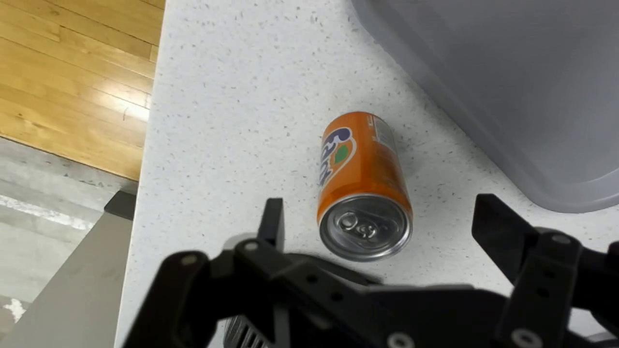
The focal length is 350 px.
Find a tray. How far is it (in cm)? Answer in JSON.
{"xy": [541, 96], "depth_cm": 25.7}
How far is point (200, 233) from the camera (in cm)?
36.2
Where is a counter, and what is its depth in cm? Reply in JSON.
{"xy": [232, 121], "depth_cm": 28.5}
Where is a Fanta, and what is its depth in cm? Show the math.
Position in the image: (365, 176)
Edge pixels: (319, 196), (403, 177)
Size in the image = sqrt((403 - 319)**2 + (196 - 177)**2) = 86 px
True size ~ 5.3 cm
Distance = focal length * true size / size in the image = 350 * 5.3 / 86 = 21.6 cm
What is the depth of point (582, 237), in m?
0.334
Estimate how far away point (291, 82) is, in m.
0.264
